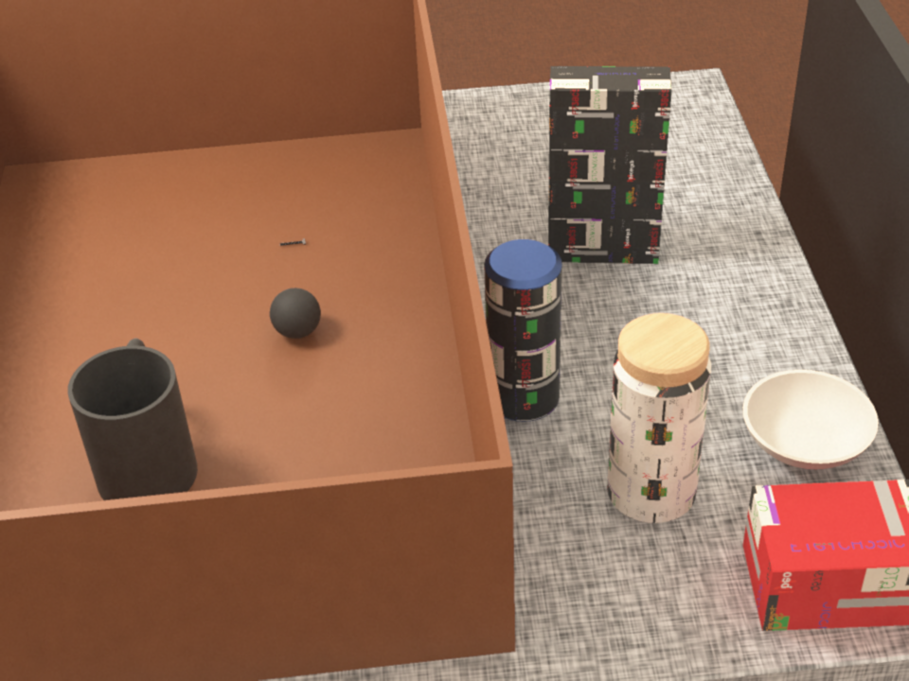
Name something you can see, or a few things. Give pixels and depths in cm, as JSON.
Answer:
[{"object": "ball", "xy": [294, 313], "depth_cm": 105.7}, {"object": "bowl", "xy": [810, 418], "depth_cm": 99.7}]

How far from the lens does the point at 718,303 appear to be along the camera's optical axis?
1.101m

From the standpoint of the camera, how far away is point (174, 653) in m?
0.826

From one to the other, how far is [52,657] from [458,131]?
26.05 inches

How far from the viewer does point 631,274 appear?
1132 millimetres

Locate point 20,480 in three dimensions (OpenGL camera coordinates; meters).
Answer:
(-0.309, -0.100, -0.982)

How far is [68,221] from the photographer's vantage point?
3.972 ft

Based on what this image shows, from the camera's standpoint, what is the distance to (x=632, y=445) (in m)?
0.887

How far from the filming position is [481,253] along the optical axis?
1.159 metres

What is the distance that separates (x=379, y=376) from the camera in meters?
1.048

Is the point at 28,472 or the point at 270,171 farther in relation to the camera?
the point at 270,171

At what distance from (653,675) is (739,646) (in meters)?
0.059

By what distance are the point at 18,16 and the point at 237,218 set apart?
9.93 inches

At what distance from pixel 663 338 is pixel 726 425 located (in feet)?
0.552

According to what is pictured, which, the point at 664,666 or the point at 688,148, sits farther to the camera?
the point at 688,148

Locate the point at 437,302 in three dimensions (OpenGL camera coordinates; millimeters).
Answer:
(-13, 31, -1110)

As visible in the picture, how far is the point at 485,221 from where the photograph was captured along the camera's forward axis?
1.192 m

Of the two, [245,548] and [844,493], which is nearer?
[245,548]
